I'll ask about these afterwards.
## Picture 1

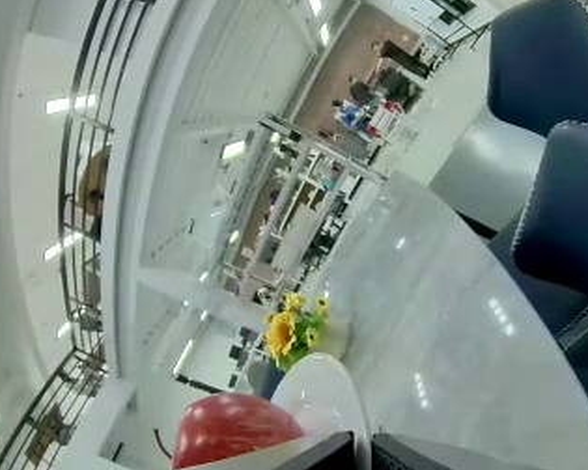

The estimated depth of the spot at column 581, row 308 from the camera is 28.9 centimetres.
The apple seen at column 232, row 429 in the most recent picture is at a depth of 11.0 centimetres.
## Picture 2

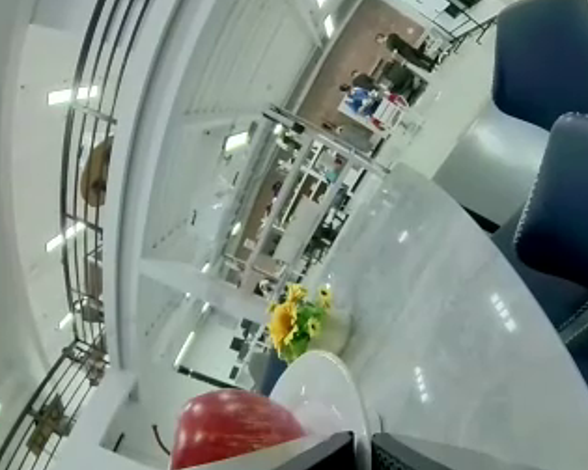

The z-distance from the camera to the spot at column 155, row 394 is 463.3 centimetres.
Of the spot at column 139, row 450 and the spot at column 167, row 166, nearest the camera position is the spot at column 167, row 166.
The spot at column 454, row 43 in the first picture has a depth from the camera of 440.3 centimetres.
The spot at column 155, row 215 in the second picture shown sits 322.2 centimetres from the camera.
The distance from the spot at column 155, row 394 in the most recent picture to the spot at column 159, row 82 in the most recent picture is 492.2 centimetres.
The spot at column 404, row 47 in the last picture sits 487.2 centimetres from the camera.
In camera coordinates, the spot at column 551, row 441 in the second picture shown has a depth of 10.7 centimetres.
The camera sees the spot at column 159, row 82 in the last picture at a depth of 239.3 centimetres.
